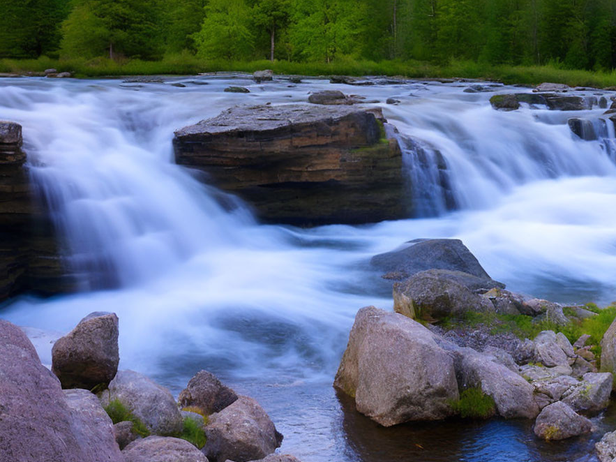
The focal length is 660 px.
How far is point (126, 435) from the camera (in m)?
5.098
